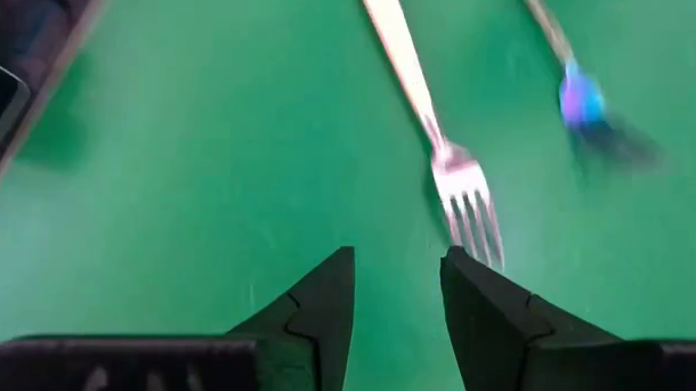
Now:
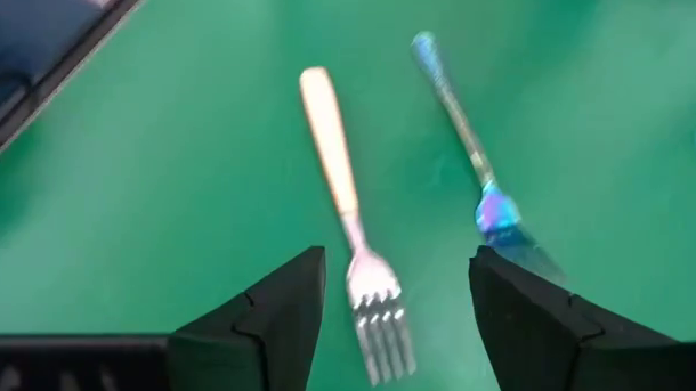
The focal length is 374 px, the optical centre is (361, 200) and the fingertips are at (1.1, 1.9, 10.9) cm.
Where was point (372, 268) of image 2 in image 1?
[456, 162]
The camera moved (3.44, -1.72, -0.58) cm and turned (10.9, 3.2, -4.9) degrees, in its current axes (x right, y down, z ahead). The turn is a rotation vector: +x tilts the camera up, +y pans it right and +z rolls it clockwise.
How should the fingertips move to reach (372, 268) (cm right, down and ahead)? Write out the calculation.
Match in image 1: (456, 162)
Lens distortion: small
Without the rotation = (456, 162) rotated by (-10.9, -3.2, 4.9) degrees = (434, 241)
Disparity in x = 434 - 372 = 62 px
Pixels from centre = 434 - 361 = 73 px
Depth = (focal length * move right - pixels from centre * move ahead) / disparity = (374 * 3.44 - 73 * (-0.58)) / 62 = (1286.56 - (-42.34)) / 62 = 1328.9 / 62 = 21.4 cm
Right of the camera = (x - centre x) * depth / focal length = (372 - 361) * 21.4 / 374 = 0.6 cm
Down from the camera = (y - centre y) * depth / focal length = (268 - 200) * 21.4 / 374 = 3.9 cm
From the fingertips = (right, down, depth) - fingertips = (0.6, 3.9, 21.4) - (1.1, 1.9, 10.9) = (-0.5, 2.0, 10.5) cm
If I closed now, would that point be between the fingertips? no
